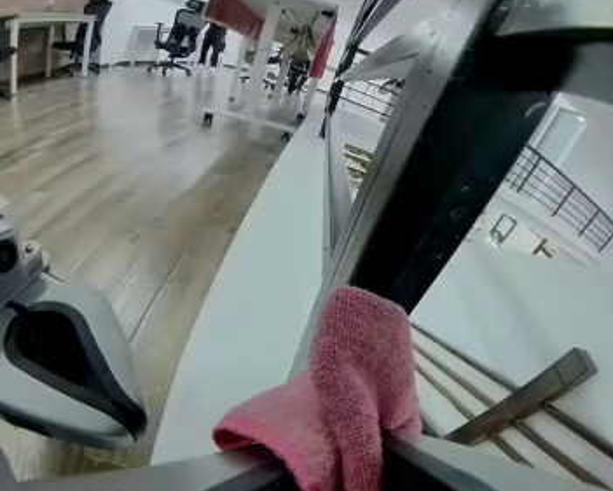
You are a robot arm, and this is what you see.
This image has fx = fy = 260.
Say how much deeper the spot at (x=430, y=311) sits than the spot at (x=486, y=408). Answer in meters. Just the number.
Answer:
0.99
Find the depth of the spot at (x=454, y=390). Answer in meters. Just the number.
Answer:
1.50
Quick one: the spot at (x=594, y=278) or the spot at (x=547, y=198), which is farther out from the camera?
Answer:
spot at (x=547, y=198)
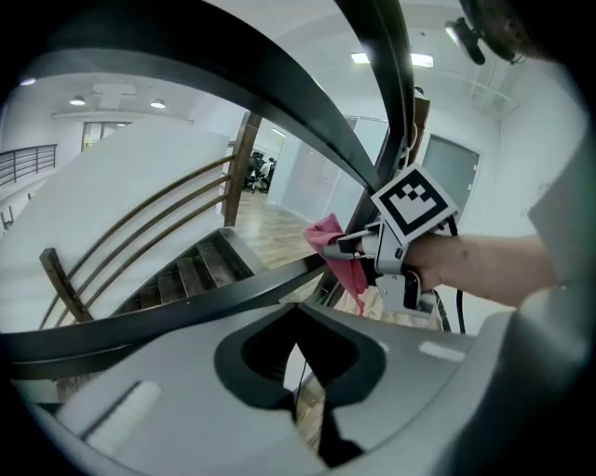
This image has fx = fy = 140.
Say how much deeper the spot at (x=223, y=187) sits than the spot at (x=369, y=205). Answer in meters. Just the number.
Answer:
0.94
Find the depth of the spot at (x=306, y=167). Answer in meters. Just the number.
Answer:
2.80
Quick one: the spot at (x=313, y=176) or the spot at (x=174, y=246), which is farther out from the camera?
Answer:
spot at (x=313, y=176)
